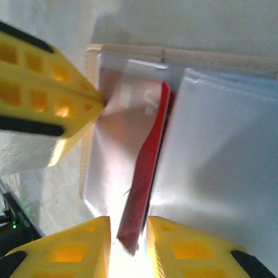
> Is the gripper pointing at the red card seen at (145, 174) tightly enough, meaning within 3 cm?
Yes
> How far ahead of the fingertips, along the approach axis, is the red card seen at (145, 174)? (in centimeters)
2.0 cm
